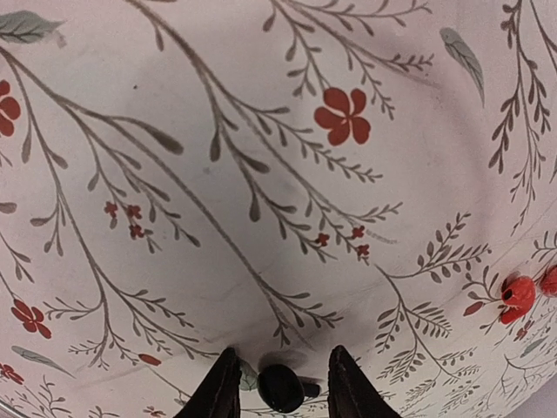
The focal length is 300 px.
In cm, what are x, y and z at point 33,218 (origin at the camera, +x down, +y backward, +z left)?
(0.3, -6.2, 6.8)

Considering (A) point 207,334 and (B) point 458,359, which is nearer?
(A) point 207,334

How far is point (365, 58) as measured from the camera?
0.059 meters

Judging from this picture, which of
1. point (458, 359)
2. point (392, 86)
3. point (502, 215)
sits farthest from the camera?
point (458, 359)

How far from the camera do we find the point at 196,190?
0.219 ft

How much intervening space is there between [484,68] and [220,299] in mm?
100

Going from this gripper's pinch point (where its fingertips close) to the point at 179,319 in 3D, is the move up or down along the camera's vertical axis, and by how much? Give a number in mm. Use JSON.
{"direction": "up", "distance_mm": 19}

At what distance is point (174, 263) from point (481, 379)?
20.6 cm

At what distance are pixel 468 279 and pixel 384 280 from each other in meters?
0.040

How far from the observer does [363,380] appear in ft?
0.226

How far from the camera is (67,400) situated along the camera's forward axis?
0.099 meters

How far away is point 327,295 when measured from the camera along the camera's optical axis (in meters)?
0.086

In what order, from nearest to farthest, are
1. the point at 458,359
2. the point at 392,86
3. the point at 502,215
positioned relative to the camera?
1. the point at 392,86
2. the point at 502,215
3. the point at 458,359

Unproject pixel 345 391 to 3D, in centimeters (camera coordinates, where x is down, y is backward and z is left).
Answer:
(4.9, -6.8, -1.8)

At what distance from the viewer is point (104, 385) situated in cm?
9.4

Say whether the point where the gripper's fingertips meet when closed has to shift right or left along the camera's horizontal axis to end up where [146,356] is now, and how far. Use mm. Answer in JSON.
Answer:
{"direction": "left", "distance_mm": 48}

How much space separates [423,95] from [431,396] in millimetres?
168

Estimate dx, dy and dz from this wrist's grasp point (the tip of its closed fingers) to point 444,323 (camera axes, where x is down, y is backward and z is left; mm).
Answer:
(-4, -11, -67)

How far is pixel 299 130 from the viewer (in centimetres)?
6.4

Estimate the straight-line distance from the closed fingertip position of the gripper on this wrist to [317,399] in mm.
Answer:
41

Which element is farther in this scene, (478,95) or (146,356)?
(146,356)

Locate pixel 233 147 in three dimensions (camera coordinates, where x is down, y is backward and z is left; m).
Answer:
(-0.013, -0.064, 0.010)

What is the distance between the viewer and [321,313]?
89mm

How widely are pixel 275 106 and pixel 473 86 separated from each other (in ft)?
0.180

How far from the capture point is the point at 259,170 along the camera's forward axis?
0.067 meters

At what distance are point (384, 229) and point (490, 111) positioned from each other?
0.158 ft

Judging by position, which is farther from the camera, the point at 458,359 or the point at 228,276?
the point at 458,359
